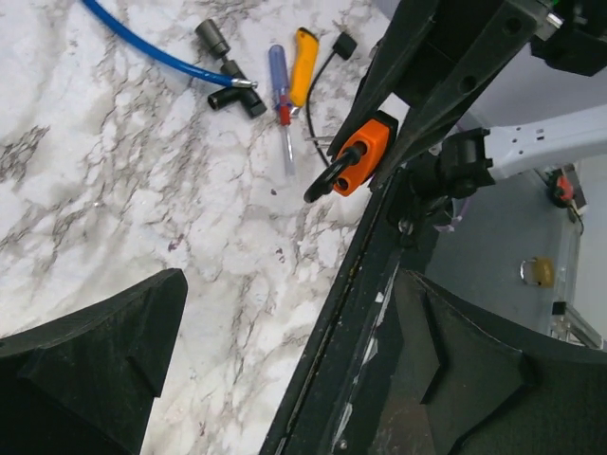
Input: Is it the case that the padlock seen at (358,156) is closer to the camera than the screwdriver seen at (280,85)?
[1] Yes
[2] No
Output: 1
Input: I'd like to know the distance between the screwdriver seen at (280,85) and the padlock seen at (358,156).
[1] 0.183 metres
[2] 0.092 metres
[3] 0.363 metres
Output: 3
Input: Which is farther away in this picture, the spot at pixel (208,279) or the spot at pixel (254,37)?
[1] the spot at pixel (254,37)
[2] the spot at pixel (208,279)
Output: 1
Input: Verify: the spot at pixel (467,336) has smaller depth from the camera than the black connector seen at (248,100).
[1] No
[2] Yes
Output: 2
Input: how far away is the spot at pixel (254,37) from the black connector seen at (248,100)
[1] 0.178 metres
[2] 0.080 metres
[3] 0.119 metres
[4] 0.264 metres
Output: 3
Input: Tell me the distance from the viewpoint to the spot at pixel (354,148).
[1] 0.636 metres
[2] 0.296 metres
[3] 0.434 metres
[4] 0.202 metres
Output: 4
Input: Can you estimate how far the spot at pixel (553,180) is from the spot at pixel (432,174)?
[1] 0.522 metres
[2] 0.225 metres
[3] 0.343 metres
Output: 1
